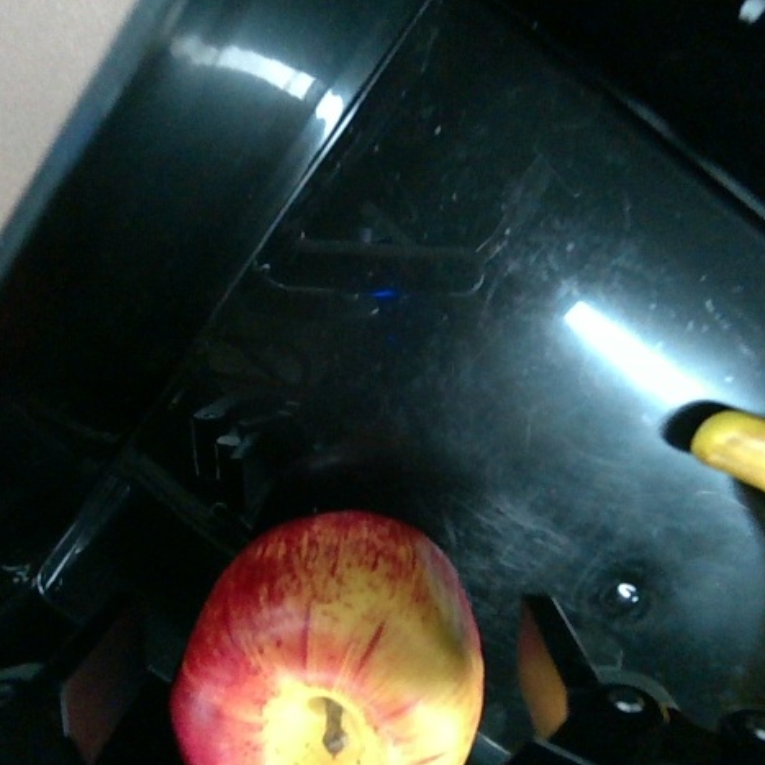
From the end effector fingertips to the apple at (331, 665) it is 4.4 cm.
